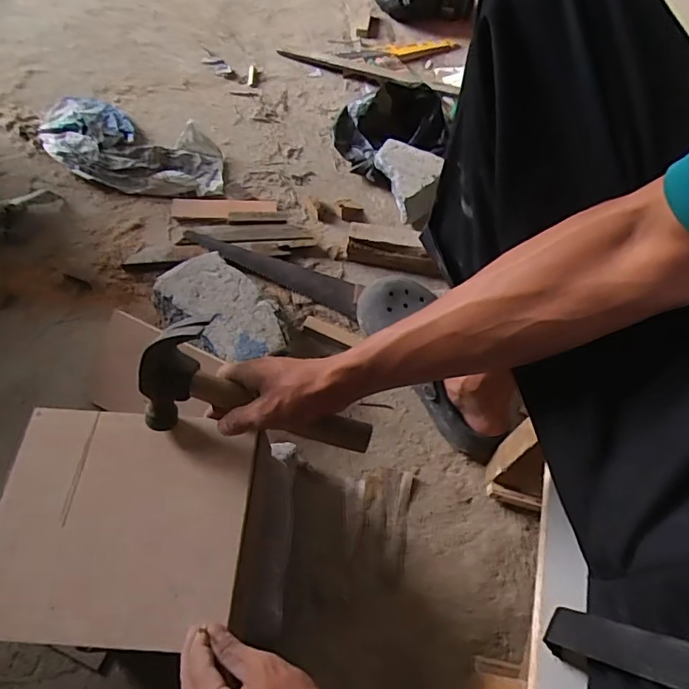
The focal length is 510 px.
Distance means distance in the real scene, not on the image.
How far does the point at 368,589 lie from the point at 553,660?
0.258 metres

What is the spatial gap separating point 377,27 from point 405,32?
0.220 ft

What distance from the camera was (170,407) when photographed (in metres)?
0.472

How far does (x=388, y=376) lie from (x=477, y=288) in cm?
10.0

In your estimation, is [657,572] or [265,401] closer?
[657,572]

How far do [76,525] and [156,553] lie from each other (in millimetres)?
78

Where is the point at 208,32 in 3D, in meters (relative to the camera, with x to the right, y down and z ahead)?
(-0.297, -0.681, 1.113)

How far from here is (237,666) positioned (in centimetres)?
37.7

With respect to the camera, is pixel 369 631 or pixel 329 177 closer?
pixel 369 631

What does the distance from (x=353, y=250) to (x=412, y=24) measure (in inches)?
28.08

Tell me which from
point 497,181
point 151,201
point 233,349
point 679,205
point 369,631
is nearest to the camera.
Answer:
point 679,205

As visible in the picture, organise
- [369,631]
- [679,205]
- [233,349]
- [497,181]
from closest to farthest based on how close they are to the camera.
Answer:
1. [679,205]
2. [497,181]
3. [369,631]
4. [233,349]

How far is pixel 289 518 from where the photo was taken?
0.576 metres

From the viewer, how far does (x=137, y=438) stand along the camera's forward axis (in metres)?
0.500

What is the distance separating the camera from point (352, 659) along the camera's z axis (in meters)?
0.563

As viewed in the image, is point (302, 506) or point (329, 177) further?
point (329, 177)

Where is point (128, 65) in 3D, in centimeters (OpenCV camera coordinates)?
(-44.3, -57.3, 104.7)

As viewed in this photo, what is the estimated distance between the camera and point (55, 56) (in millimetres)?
1044

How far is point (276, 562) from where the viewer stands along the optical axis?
1.806ft

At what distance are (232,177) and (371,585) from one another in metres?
0.698

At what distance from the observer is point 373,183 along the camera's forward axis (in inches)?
35.95

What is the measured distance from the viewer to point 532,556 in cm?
61.7

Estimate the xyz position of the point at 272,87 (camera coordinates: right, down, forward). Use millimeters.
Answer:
(-148, -528, 1047)
